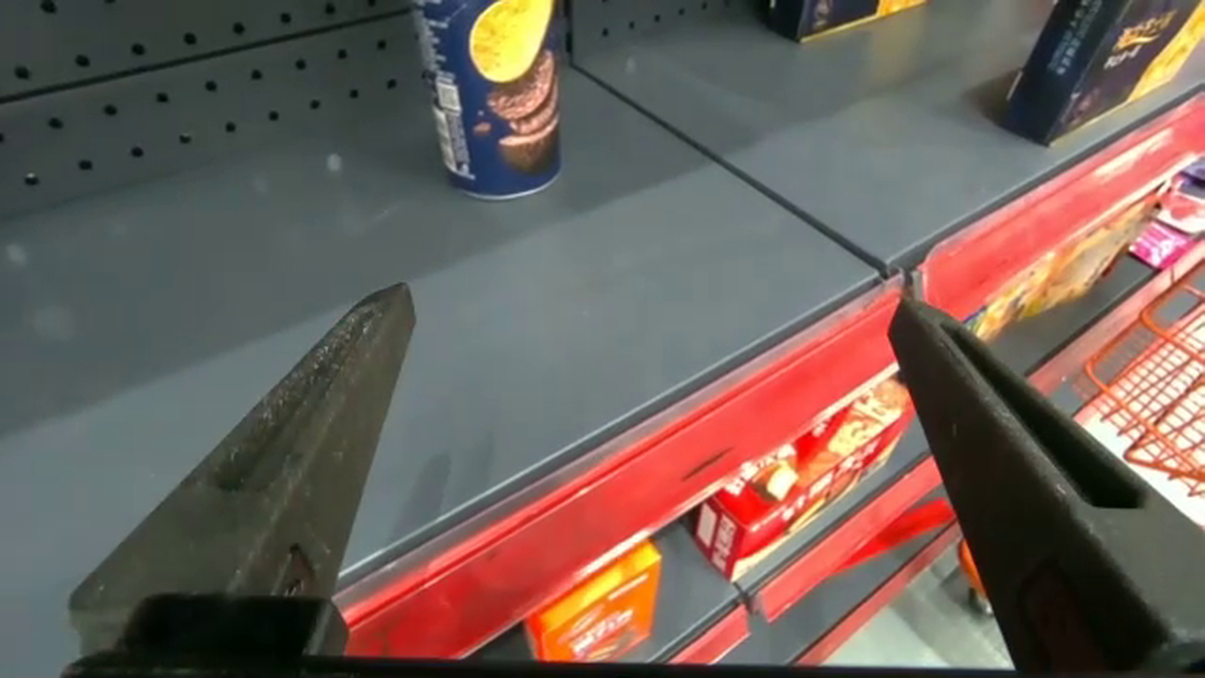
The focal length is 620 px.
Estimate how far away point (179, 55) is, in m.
0.29
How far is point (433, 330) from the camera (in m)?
0.25
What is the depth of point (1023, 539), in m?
0.09
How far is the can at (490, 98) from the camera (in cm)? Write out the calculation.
Real size ≈ 5.5 cm
Opposite edges: (432, 100), (558, 97)
Size in the image = √((558 - 432)² + (100 - 97)²) = 126 px
Distance from the camera = focal length · real size / size in the image = 620 · 5.5 / 126 = 27.1 cm
